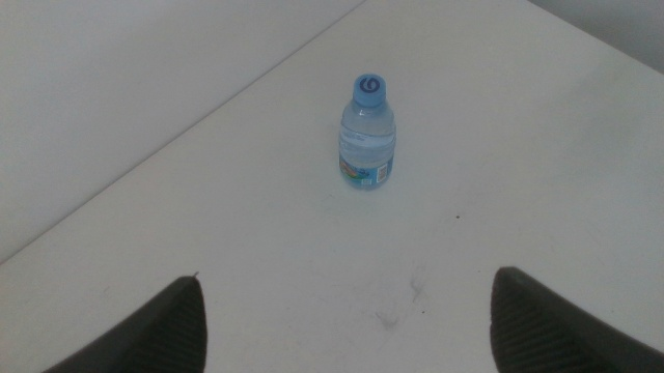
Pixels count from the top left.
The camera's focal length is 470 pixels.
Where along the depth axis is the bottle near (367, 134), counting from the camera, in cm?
Somewhere near 48.7 cm.
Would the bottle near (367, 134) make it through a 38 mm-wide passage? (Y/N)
N.
